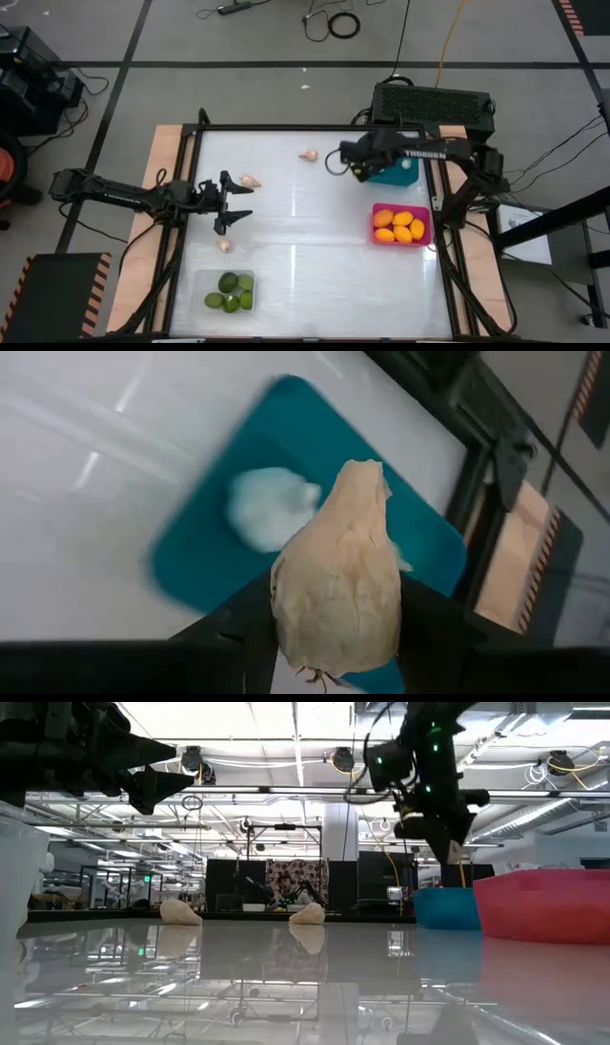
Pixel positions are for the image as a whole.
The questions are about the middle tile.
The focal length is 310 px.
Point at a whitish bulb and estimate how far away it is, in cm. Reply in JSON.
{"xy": [273, 506], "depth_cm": 17.8}
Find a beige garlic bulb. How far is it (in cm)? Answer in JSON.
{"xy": [337, 580], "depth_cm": 8.0}
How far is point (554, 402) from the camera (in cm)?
180.2
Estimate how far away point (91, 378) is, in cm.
16.9
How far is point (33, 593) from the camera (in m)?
0.165
